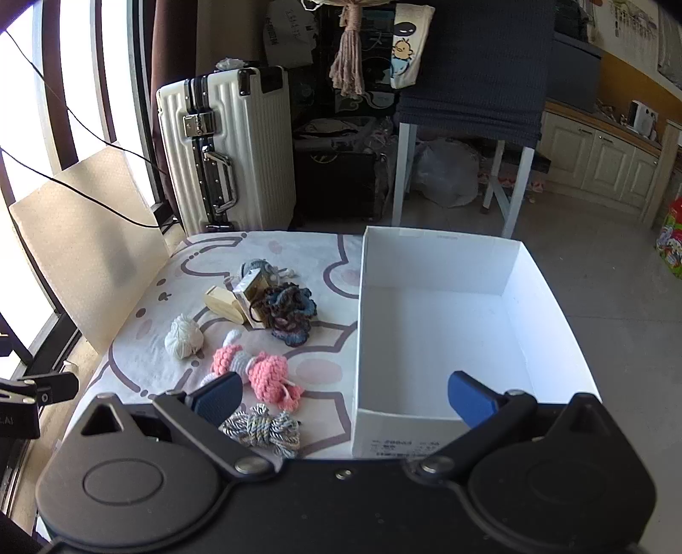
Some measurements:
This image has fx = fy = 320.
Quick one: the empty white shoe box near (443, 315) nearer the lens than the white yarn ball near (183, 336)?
No.
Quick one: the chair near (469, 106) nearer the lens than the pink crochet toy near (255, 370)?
No.
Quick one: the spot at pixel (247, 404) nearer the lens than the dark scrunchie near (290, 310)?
Yes.
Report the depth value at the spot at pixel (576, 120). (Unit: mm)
1127 millimetres.
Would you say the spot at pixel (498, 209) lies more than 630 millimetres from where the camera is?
Yes.
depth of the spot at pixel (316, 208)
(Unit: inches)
40.5 inches.
